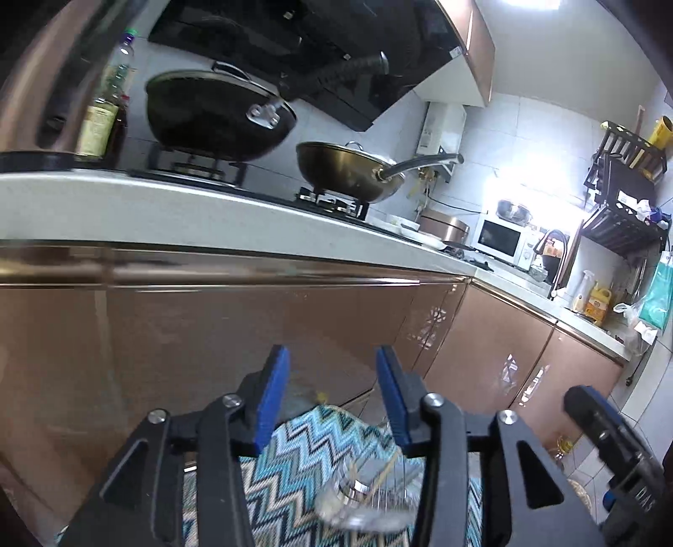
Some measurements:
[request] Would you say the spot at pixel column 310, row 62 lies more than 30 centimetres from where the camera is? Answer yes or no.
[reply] Yes
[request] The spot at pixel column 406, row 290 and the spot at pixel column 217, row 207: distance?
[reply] As the crow flies, the spot at pixel column 406, row 290 to the spot at pixel column 217, row 207 is 43.1 centimetres.
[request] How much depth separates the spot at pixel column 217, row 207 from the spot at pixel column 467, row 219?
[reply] Behind the spot at pixel column 217, row 207, at a greater camera distance, sits the spot at pixel column 467, row 219, by 129.8 centimetres.
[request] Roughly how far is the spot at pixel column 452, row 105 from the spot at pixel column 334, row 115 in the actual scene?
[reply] Measured in 3D, the distance from the spot at pixel column 452, row 105 to the spot at pixel column 334, row 115 is 88.2 centimetres.
